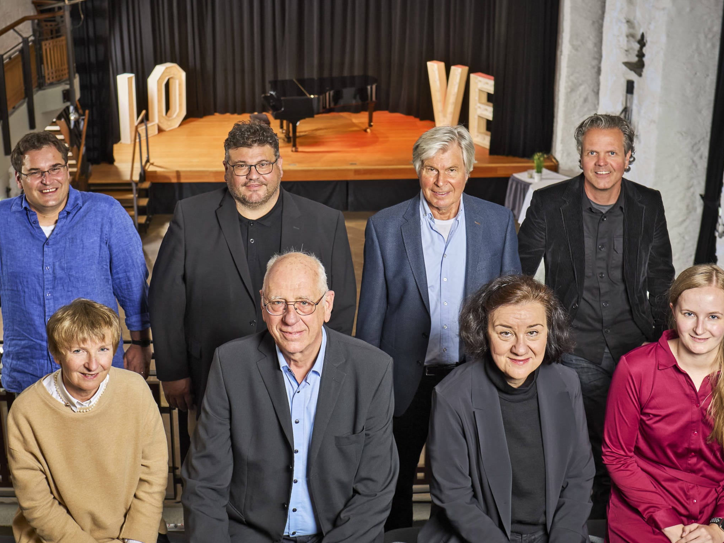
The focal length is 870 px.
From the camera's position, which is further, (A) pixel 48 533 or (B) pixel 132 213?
(B) pixel 132 213

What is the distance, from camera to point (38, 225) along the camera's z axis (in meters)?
2.78

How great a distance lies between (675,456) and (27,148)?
6.95 ft

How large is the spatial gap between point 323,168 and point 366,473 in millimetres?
8013

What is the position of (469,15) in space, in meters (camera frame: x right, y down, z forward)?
(1.47, -3.50, 12.06)

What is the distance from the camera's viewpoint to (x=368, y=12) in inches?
508

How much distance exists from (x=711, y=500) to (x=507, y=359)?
76 centimetres

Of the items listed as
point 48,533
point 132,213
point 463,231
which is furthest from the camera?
point 132,213

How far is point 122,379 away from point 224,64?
11.5m

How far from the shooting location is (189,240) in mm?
2732

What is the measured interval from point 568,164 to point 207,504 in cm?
862

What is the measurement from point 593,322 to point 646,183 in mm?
4737

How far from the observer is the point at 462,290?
2.77 metres

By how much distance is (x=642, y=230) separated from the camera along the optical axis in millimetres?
2919

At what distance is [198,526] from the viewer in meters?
2.19

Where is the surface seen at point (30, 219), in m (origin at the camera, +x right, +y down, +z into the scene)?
(-1.05, -0.17, 2.78)

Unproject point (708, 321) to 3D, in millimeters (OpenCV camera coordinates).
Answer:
(944, 137, 2379)

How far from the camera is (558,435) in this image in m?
2.29

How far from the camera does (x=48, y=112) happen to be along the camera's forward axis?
30.5ft

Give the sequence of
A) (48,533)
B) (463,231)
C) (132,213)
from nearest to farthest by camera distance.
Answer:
(48,533) → (463,231) → (132,213)

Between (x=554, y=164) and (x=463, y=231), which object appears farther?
(x=554, y=164)

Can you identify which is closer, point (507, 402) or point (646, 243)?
point (507, 402)

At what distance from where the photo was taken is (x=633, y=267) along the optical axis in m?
2.91
